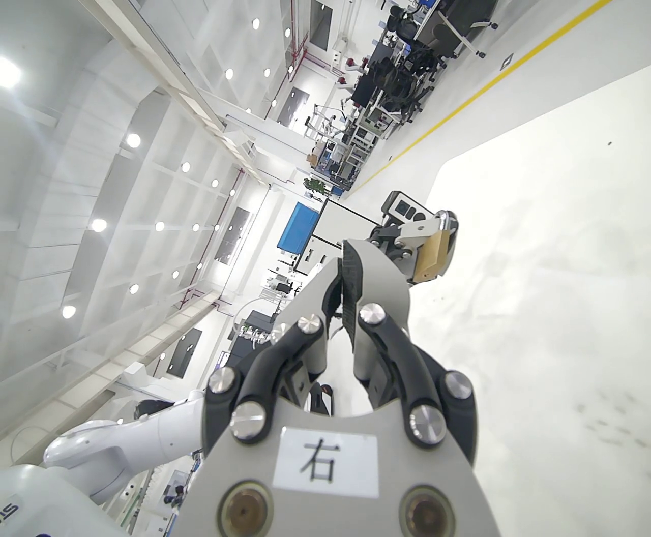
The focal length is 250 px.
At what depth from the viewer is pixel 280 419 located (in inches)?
2.39

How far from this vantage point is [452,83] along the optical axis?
302.5 cm

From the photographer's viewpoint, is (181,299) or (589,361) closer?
(589,361)

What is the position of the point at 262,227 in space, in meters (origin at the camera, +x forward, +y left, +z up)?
(6.324, 1.690, 0.796)

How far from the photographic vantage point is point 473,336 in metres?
0.34

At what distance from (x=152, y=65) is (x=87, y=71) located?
74.5cm

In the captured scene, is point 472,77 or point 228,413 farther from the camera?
point 472,77

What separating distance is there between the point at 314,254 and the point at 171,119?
11.321 ft

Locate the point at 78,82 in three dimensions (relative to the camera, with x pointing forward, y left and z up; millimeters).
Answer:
(2182, 2572, 1802)

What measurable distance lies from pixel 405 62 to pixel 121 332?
23.529 feet

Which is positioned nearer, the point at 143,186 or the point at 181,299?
the point at 143,186

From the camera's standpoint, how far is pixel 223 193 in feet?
20.18

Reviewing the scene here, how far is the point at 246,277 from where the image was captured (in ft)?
20.61

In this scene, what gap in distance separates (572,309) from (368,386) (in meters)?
0.27

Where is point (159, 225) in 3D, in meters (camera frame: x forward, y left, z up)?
(4.356, 3.112, 0.600)

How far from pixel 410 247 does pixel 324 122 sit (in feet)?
21.63

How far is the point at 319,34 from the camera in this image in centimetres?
553.7

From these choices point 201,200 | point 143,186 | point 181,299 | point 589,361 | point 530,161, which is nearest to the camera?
point 589,361

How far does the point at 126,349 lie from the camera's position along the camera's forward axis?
4577 millimetres

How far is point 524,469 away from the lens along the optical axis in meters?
0.21

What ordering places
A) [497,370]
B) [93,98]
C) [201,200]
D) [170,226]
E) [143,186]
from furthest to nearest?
[201,200] → [170,226] → [143,186] → [93,98] → [497,370]

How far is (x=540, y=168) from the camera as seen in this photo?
34.1 cm

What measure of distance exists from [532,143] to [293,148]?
5.02 m
